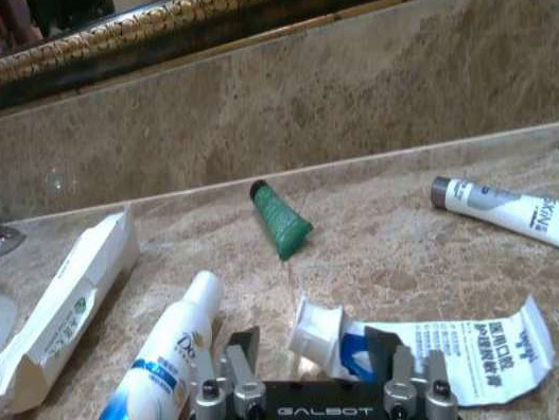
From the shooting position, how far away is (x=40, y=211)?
56.2 cm

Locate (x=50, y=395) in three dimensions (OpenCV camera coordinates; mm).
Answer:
(-178, 108, 271)

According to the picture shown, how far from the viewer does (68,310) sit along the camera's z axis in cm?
27.9

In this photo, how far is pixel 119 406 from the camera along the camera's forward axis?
188 millimetres

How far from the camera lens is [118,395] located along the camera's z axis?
0.19 metres

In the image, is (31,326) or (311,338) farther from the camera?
(31,326)

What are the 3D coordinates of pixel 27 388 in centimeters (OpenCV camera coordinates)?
(-18.0, 9.6, 24.9)

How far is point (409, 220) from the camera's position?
1.049 ft

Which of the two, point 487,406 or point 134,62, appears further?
point 134,62

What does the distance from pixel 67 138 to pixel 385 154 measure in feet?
1.44

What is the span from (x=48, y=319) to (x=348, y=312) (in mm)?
229

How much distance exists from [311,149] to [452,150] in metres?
0.17

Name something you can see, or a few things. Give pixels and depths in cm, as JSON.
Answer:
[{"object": "grey cap", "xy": [440, 192], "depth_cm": 30.8}, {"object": "flat white packet", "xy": [54, 310], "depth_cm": 27.3}, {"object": "blue-and-white tube", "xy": [156, 394], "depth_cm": 19.7}, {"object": "small green tube", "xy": [280, 222], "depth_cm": 33.3}]

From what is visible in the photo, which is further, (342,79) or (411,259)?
(342,79)

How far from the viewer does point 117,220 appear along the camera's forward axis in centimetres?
35.8

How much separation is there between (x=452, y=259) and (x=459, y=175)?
0.11m

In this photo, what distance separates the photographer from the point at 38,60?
45.5 cm

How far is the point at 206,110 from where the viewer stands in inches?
17.54
